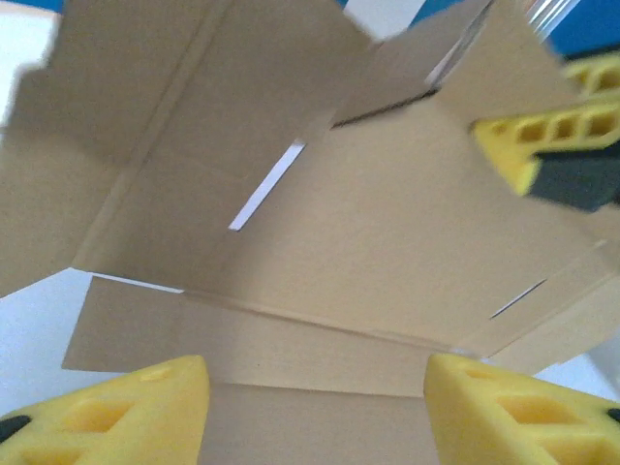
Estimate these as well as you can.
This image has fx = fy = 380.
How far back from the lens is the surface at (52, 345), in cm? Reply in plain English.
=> The camera sees the surface at (52, 345) at a depth of 28.6 cm.
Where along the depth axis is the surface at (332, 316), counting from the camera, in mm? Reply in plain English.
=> From where the picture was taken, the surface at (332, 316) is about 278 mm away.
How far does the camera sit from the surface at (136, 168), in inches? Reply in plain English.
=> The surface at (136, 168) is at a depth of 6.1 in.
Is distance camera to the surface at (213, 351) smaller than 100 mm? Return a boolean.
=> false
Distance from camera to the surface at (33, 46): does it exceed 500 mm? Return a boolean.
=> false
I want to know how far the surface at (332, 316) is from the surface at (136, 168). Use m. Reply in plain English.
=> Measured in 3D, the distance from the surface at (332, 316) to the surface at (136, 168) is 0.174 m.
